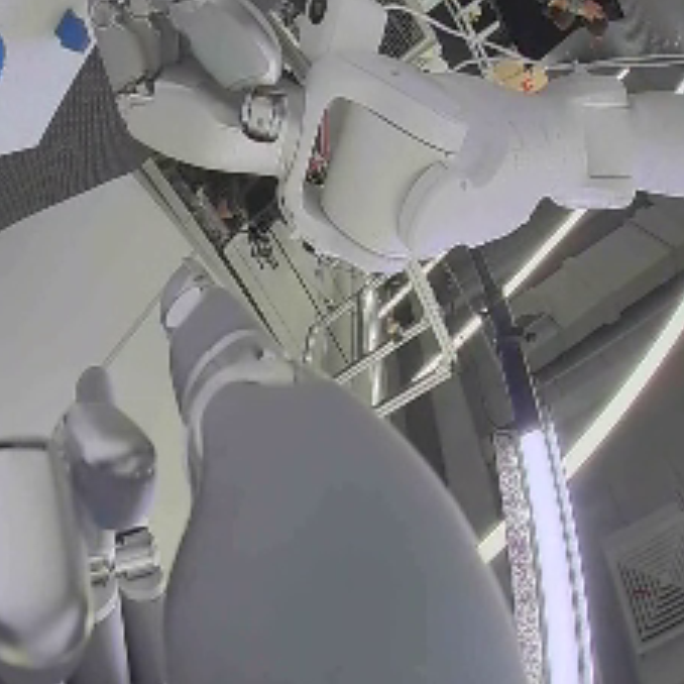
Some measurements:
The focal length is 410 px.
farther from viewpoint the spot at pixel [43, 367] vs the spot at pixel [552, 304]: the spot at pixel [552, 304]
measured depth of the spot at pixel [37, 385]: 97 cm
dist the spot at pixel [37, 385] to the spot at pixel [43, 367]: 5 cm
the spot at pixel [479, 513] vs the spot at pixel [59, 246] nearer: the spot at pixel [59, 246]
